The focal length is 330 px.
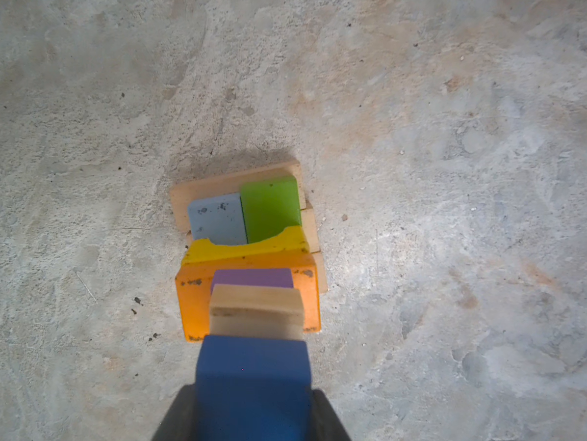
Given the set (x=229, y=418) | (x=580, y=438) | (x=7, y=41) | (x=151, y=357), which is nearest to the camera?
(x=229, y=418)

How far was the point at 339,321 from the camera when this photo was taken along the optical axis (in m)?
0.22

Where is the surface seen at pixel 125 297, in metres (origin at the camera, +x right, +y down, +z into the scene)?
(-0.112, 0.048, 0.205)

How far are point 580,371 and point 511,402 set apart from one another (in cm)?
4.6

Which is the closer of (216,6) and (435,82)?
(216,6)

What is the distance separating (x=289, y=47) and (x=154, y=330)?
185 millimetres

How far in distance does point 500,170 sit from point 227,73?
6.47 inches

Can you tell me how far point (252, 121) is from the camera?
0.609ft

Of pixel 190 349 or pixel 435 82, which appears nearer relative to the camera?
pixel 435 82

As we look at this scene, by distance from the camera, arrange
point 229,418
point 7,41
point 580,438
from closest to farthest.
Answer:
point 229,418
point 7,41
point 580,438

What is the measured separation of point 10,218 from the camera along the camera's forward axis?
185 mm

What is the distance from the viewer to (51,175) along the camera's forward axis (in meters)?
0.18

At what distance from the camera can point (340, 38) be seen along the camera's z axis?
0.590 ft

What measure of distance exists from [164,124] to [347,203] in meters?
0.12

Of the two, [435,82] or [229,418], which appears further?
[435,82]

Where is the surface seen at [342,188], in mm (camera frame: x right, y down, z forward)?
(27, -17, 201)

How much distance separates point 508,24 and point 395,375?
0.669ft

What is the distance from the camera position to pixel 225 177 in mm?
180

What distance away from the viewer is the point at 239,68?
0.583 ft

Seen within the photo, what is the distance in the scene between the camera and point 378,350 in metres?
0.23

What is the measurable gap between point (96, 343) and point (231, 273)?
15.4 cm

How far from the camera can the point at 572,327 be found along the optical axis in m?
0.24

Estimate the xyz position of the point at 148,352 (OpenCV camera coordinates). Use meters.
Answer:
(-0.101, 0.086, 0.217)
